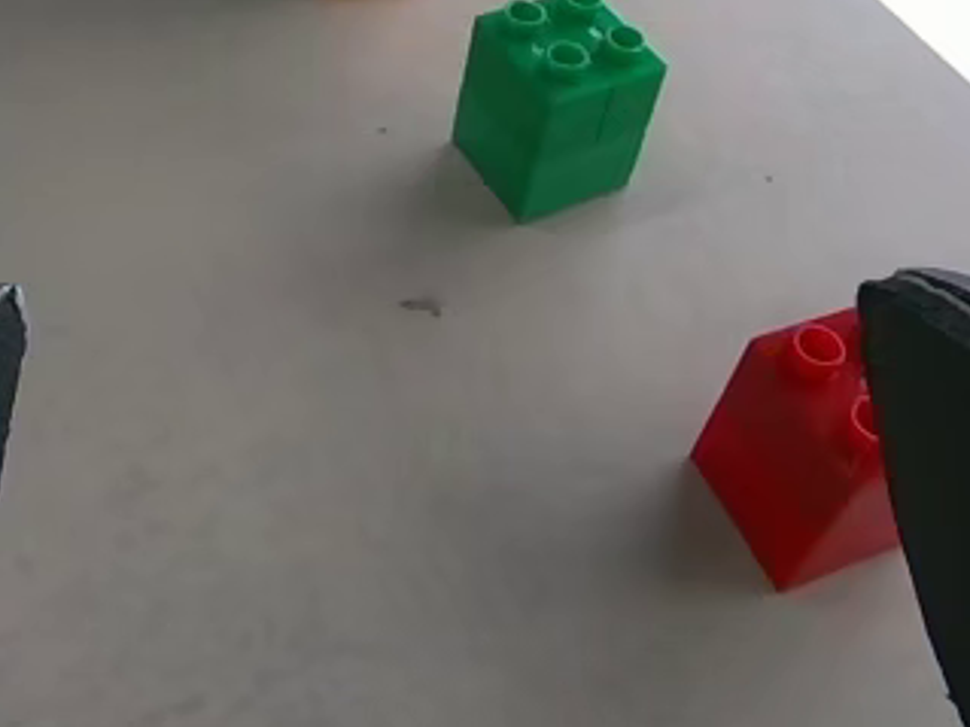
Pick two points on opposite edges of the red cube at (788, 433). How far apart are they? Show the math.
Actual span ≈ 4.2 cm
Edges: (758, 335), (832, 573)
Apparent span = √((832 - 758)² + (573 - 335)²) = 249 px
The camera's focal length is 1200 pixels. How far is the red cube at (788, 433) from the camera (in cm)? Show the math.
Depth = focal length · actual span / apparent span = 1200 · 4.2 / 249 = 20.2 cm
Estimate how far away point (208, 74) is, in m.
0.286
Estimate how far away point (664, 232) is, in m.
0.262
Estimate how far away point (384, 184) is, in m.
0.266
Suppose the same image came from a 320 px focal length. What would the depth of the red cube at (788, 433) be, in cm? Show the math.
Depth = focal length · actual span / apparent span = 320 · 4.2 / 249 = 5.4 cm
